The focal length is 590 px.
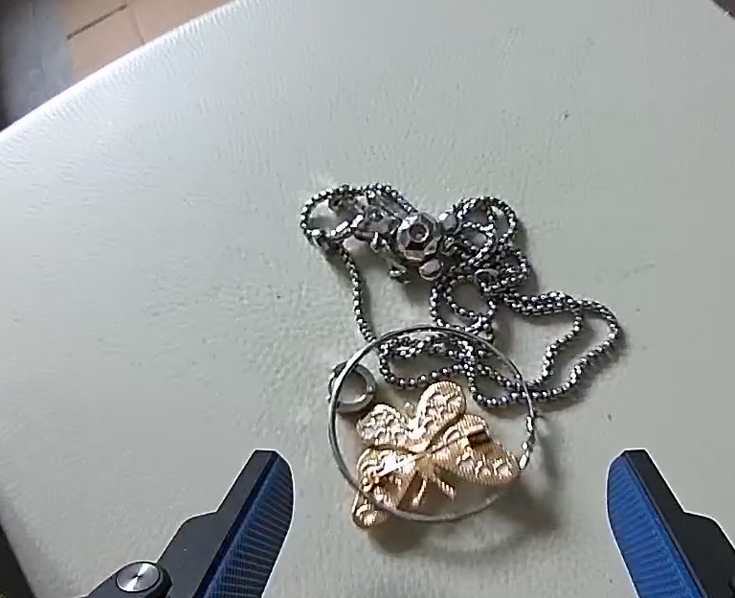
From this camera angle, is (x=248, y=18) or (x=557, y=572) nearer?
(x=557, y=572)

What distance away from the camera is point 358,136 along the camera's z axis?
18.4 centimetres

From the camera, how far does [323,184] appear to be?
17.7 centimetres

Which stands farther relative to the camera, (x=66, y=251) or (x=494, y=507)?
(x=66, y=251)

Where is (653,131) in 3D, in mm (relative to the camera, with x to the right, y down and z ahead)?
(94, -57, 175)

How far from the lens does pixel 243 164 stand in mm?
183

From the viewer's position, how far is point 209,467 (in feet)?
0.48

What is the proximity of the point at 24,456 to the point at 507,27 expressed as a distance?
21.8cm

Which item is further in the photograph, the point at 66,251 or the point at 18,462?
the point at 66,251

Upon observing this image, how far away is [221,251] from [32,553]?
0.347 feet

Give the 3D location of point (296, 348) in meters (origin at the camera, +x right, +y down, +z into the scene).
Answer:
(-0.019, 0.013, 0.157)

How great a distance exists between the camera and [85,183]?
187 mm

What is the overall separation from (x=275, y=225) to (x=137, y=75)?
98 mm

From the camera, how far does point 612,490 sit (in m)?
0.11

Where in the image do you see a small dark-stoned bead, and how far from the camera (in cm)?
[419, 239], 15.8 cm

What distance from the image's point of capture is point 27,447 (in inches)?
5.92

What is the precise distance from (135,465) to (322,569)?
0.188 feet

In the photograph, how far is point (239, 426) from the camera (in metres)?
0.15
